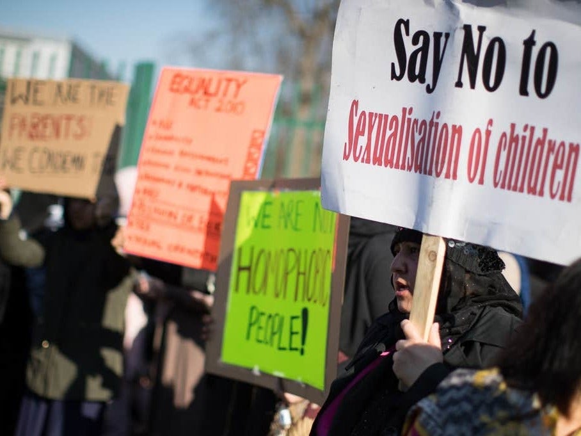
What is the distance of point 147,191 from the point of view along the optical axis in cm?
438

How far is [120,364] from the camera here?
4.79 m

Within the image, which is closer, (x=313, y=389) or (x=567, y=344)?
(x=567, y=344)

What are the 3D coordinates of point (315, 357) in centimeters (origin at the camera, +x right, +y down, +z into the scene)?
(9, 50, 306)

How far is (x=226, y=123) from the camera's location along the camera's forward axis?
416cm

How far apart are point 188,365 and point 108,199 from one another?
1204 millimetres

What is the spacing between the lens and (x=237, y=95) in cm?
417

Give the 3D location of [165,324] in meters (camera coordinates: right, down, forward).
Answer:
(-0.82, 0.70, 5.61)

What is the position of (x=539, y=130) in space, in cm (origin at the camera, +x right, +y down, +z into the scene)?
(57, -20, 196)

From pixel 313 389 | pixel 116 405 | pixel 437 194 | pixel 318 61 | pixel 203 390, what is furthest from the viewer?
pixel 318 61

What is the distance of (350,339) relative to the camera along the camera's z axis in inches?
137

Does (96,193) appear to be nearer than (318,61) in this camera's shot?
Yes

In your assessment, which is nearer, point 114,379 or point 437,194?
point 437,194

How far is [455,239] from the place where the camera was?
7.46ft

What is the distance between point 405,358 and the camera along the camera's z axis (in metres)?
2.01

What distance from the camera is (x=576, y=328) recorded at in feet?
5.12

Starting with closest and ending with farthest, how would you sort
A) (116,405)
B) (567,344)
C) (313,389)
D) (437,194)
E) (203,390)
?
(567,344), (437,194), (313,389), (203,390), (116,405)

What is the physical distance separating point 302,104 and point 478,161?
5648mm

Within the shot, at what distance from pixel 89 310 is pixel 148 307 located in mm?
2021

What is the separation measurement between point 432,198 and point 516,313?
1.55 feet

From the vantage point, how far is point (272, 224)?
3.49 metres

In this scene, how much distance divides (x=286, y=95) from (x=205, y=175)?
4302 millimetres

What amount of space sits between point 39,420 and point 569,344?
3.75 m
